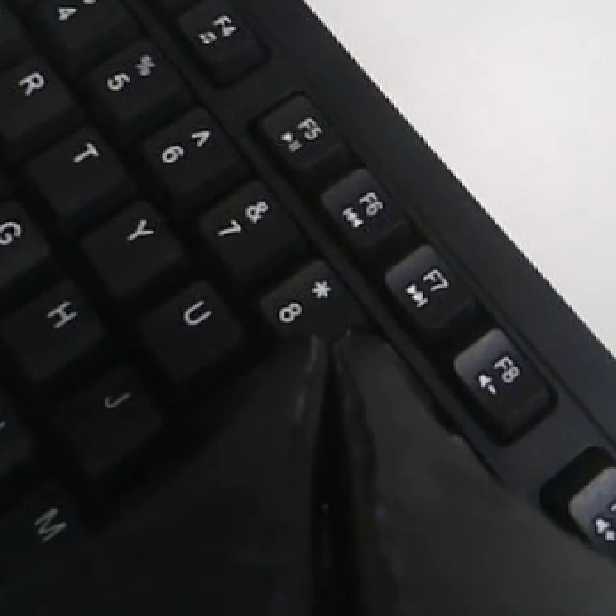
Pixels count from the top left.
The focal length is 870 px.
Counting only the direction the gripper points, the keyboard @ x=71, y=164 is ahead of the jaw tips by 5 cm.
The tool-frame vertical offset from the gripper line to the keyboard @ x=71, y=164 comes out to 2 cm up.
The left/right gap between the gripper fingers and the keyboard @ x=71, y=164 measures 5 cm to the left.
